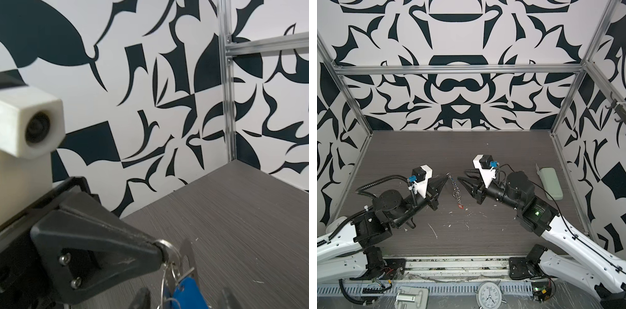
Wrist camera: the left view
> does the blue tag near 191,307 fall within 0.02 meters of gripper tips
no
